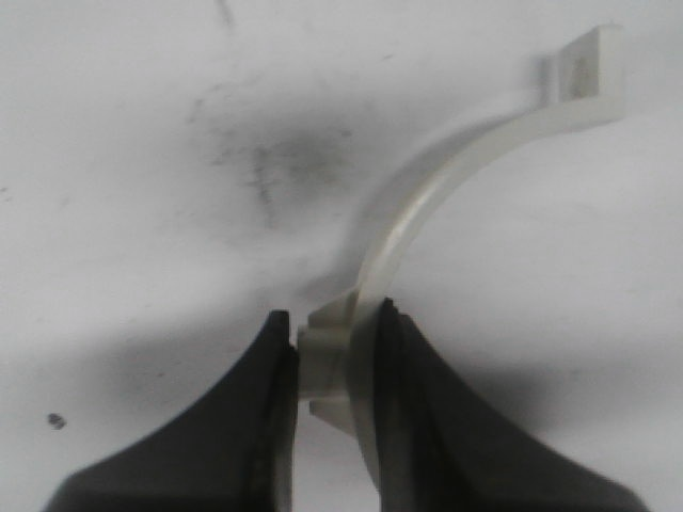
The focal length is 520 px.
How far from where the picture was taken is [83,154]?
5.56 inches

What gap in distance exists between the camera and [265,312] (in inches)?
5.84

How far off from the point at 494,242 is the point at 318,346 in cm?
6.0

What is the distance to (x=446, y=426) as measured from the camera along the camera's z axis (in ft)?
0.251

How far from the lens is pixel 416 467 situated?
8.5 cm

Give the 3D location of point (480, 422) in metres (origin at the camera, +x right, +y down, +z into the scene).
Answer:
(0.021, 0.028, 0.078)

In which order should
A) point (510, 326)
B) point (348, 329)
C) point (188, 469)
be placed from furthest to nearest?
point (510, 326)
point (348, 329)
point (188, 469)

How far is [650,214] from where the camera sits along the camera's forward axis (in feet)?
0.504

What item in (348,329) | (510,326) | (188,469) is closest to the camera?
(188,469)

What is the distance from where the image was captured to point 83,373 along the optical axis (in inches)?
5.76

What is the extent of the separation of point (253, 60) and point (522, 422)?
130 mm

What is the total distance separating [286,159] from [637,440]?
135 millimetres

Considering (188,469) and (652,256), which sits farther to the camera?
(652,256)

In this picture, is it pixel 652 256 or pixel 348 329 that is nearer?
pixel 348 329

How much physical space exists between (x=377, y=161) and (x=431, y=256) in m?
0.031

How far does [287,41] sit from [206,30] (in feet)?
0.071

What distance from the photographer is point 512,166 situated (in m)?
0.150

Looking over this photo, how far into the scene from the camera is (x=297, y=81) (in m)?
0.143

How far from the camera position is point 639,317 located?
15.6cm

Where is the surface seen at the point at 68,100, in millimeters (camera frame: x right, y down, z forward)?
(-72, -35, 140)

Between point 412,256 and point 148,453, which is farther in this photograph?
point 412,256

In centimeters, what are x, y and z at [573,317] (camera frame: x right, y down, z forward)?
(6.8, 2.5, 15.5)

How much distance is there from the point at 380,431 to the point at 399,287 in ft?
0.143
